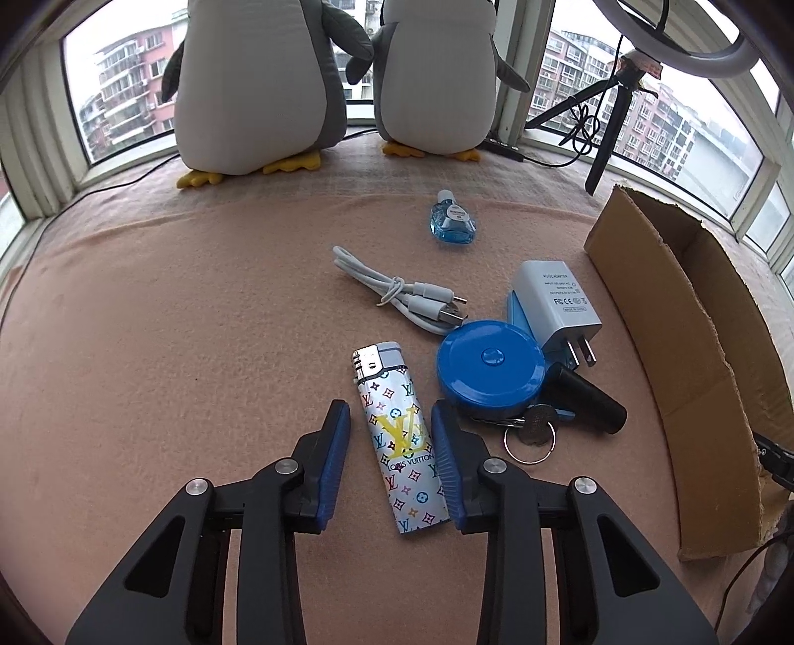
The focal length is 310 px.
1. Judging by the image, how wide do you think the small lighter is?
2.0 centimetres
2. When you look at this picture and think about how far things are from the camera, which would you say is nearer, the white power adapter or the small blue bottle?
the white power adapter
3. Estimate depth: the blue cap.
11.9 centimetres
